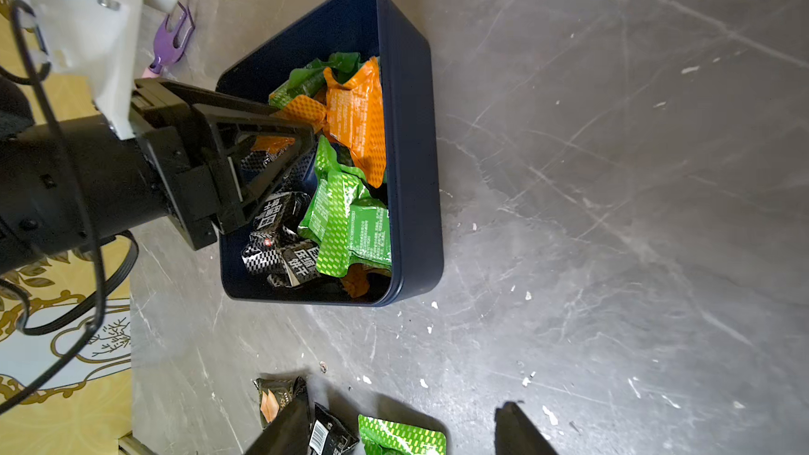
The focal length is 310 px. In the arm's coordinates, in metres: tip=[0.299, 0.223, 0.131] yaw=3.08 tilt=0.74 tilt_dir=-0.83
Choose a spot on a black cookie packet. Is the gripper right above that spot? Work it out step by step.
Black cookie packet: pixel (332, 442)
Where the gripper would land: (503, 330)
Offset right in the image ~ -0.132 m
Offset up in the image ~ -0.100 m
Image right, in the arm's axes = (cos(yaw), sin(yaw)) = (cos(3.08), sin(3.08)) = (-0.998, 0.062)
Image up, in the arm's axes = (-sin(yaw), cos(yaw)) = (-0.062, -0.998)
Move = offset right * image right + offset up * image up = -0.132 * (-0.998, 0.062) + (-0.100) * (-0.062, -0.998) = (0.138, 0.092) m
Goal = tip + move = (0.299, 0.223) + (0.138, 0.092) = (0.437, 0.315) m
Distance to move = sqrt(0.138**2 + 0.092**2) = 0.166 m
Lined up (within 0.02 m)? 0.166 >= 0.02, so no
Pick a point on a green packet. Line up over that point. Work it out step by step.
Green packet: pixel (406, 450)
Where the gripper would land: (503, 330)
Offset right in the image ~ -0.066 m
Offset up in the image ~ -0.087 m
Image right, in the arm's axes = (cos(yaw), sin(yaw)) = (cos(3.08), sin(3.08)) = (-0.998, 0.062)
Image up, in the arm's axes = (-sin(yaw), cos(yaw)) = (-0.062, -0.998)
Move = offset right * image right + offset up * image up = -0.066 * (-0.998, 0.062) + (-0.087) * (-0.062, -0.998) = (0.071, 0.083) m
Goal = tip + move = (0.299, 0.223) + (0.071, 0.083) = (0.370, 0.306) m
Distance to move = sqrt(0.071**2 + 0.083**2) = 0.109 m
Lined up to begin with (within 0.02 m)? 0.109 >= 0.02, so no
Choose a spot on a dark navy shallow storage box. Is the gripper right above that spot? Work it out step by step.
Dark navy shallow storage box: pixel (356, 21)
Where the gripper would land: (503, 330)
Offset right in the image ~ -0.087 m
Offset up in the image ~ 0.195 m
Image right, in the arm's axes = (cos(yaw), sin(yaw)) = (cos(3.08), sin(3.08)) = (-0.998, 0.062)
Image up, in the arm's axes = (-sin(yaw), cos(yaw)) = (-0.062, -0.998)
Move = offset right * image right + offset up * image up = -0.087 * (-0.998, 0.062) + 0.195 * (-0.062, -0.998) = (0.075, -0.200) m
Goal = tip + move = (0.299, 0.223) + (0.075, -0.200) = (0.374, 0.023) m
Distance to move = sqrt(0.075**2 + (-0.200)**2) = 0.214 m
Lined up (within 0.02 m)? 0.214 >= 0.02, so no
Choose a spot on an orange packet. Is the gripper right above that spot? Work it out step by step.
Orange packet: pixel (356, 129)
Where the gripper would land: (503, 330)
Offset right in the image ~ -0.082 m
Offset up in the image ~ 0.121 m
Image right, in the arm's axes = (cos(yaw), sin(yaw)) = (cos(3.08), sin(3.08)) = (-0.998, 0.062)
Image up, in the arm's axes = (-sin(yaw), cos(yaw)) = (-0.062, -0.998)
Move = offset right * image right + offset up * image up = -0.082 * (-0.998, 0.062) + 0.121 * (-0.062, -0.998) = (0.074, -0.126) m
Goal = tip + move = (0.299, 0.223) + (0.074, -0.126) = (0.373, 0.097) m
Distance to move = sqrt(0.074**2 + (-0.126)**2) = 0.146 m
Lined up (within 0.02 m)? 0.146 >= 0.02, so no
